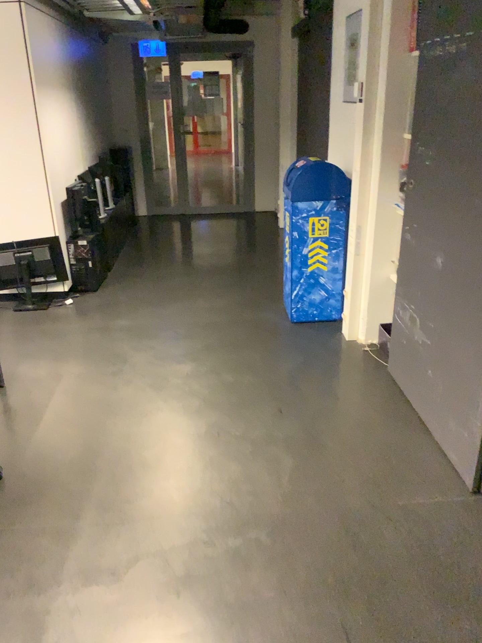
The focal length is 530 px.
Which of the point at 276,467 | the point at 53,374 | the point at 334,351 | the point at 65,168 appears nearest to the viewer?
the point at 276,467

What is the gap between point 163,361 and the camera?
322 centimetres

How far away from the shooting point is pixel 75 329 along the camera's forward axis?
3.73 m

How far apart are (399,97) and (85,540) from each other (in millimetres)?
2416

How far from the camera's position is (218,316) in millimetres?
3871

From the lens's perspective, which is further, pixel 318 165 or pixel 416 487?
pixel 318 165

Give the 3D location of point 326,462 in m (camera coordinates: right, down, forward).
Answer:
(0.37, 0.64, 2.31)

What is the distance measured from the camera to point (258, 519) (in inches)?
79.1

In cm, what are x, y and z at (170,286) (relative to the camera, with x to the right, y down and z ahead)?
(-59, -24, 451)

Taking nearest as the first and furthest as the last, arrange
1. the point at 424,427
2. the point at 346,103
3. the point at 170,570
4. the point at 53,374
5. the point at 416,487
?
1. the point at 170,570
2. the point at 416,487
3. the point at 424,427
4. the point at 53,374
5. the point at 346,103

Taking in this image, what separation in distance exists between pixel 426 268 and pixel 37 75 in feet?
10.2

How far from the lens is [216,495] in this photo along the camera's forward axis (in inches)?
84.4

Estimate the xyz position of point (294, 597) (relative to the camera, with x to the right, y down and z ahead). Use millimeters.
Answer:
(170, 896, 1688)

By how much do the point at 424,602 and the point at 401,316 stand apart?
1453 millimetres

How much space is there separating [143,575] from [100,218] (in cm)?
361

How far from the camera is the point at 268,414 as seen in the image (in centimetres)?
267

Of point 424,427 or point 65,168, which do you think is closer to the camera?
point 424,427

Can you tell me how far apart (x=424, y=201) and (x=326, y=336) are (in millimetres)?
1335

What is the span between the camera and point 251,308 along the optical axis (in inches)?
157

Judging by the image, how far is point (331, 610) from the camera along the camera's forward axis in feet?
5.39

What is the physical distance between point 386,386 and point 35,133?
302cm

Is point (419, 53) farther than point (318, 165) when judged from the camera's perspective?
No

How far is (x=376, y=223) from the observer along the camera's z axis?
9.95 ft
